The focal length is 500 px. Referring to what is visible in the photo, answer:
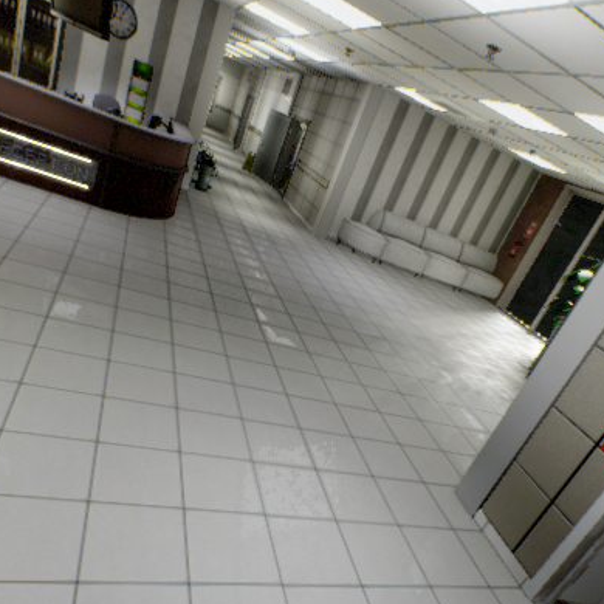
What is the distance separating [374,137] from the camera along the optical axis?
11409 millimetres

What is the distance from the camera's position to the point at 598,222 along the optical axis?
10.9m

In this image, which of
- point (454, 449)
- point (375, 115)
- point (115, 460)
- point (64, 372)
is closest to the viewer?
point (115, 460)

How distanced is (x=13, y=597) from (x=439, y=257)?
37.2 feet

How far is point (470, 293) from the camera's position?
1315cm

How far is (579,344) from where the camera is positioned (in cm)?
326

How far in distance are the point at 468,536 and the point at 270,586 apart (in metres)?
1.74

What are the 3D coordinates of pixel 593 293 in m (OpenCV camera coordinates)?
(1.97, -0.04, 3.29)

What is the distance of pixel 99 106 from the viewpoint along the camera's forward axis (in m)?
9.27

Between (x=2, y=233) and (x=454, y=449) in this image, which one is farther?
(x=2, y=233)

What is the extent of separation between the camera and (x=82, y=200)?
23.9ft

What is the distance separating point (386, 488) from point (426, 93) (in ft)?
23.7

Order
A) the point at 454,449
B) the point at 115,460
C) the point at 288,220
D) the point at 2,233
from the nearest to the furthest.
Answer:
the point at 115,460
the point at 454,449
the point at 2,233
the point at 288,220

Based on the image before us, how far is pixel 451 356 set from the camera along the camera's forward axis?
7.35 metres

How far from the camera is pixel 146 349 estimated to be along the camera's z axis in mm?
4253

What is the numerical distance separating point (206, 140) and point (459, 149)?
12.5 m

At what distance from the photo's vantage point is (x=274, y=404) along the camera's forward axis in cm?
417

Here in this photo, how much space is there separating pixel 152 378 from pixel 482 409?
399 cm

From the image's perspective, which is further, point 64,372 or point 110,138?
point 110,138

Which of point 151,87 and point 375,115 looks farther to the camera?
point 375,115

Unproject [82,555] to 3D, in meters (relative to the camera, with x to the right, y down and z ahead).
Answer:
(-1.04, 1.21, 2.25)

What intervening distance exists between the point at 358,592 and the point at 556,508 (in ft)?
4.86

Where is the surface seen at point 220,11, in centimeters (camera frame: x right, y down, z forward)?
(-141, -506, 987)
